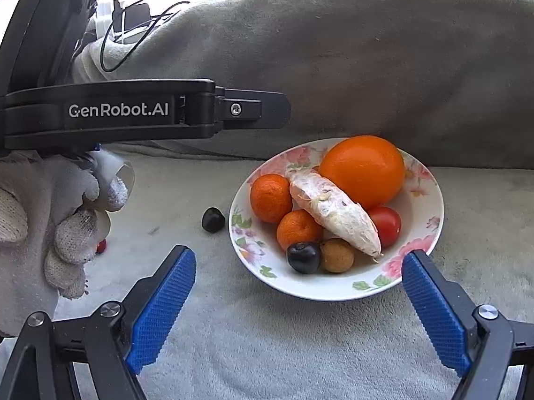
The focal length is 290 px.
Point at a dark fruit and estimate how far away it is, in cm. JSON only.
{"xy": [304, 257], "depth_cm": 19.1}
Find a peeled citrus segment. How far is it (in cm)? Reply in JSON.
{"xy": [335, 211], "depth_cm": 19.8}
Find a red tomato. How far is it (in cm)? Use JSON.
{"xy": [385, 226], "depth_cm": 20.6}
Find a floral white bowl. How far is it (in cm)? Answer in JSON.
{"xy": [426, 200], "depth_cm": 22.1}
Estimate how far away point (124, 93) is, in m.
0.078
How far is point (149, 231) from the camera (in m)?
0.284
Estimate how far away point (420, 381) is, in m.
0.133
